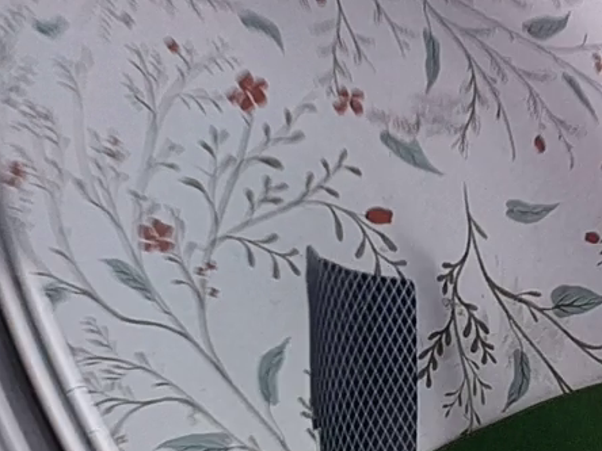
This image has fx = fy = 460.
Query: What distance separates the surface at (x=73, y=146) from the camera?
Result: 20.9 cm or so.
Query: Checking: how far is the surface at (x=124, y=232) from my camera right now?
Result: The camera is 19.8 cm from the surface at (x=124, y=232).
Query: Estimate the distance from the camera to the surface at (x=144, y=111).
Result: That's 20.9 cm.
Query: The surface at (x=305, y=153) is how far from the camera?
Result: The depth is 19.9 cm.
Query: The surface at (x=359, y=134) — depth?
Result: Its depth is about 19.9 cm.
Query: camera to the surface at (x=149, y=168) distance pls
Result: Estimated at 20.3 cm.
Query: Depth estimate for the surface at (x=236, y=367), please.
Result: 18.3 cm or so.
